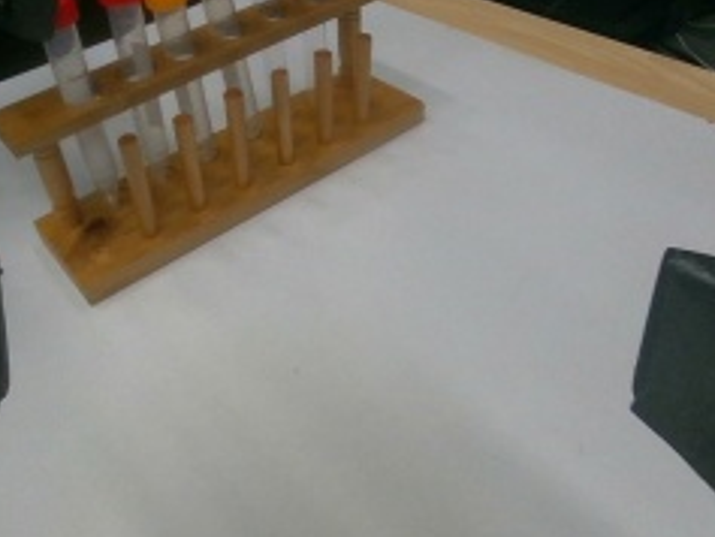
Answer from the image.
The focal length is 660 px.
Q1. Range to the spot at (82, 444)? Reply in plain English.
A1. Estimated at 26.1 cm.

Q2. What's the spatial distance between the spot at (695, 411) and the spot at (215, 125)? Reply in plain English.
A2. They're about 38.5 cm apart.

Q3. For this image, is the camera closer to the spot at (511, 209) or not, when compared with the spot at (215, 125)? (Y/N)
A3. Y

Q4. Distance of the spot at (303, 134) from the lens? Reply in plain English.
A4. The depth is 39.5 cm.

